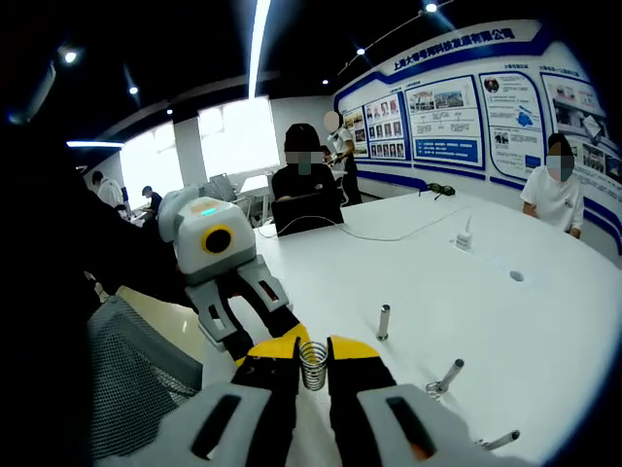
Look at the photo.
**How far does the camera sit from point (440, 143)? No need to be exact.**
2.0 metres

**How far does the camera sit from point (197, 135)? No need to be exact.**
3.7 metres

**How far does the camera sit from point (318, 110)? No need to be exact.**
4.2 metres

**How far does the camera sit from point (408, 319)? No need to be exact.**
0.3 metres

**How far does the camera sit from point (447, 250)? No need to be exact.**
0.4 metres

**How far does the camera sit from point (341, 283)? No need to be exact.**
0.4 metres

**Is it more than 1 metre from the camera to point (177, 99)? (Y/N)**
Y

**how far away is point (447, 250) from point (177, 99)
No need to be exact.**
4.8 metres

